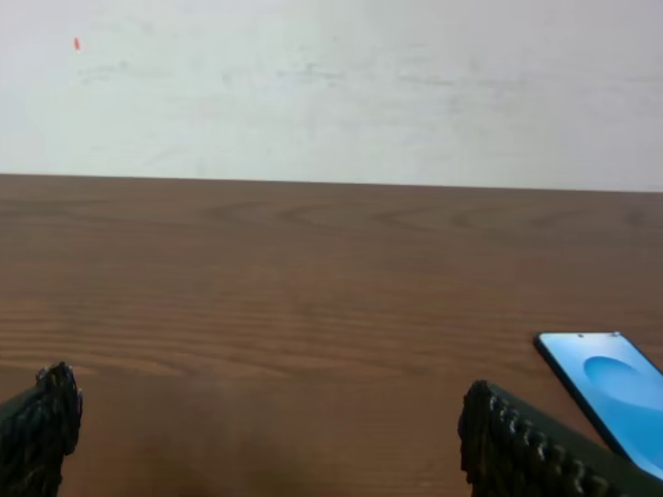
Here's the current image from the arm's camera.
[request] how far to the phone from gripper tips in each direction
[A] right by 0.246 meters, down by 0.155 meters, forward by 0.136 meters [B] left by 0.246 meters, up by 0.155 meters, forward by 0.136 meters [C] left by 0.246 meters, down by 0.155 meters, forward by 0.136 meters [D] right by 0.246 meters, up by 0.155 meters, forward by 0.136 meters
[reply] [A]
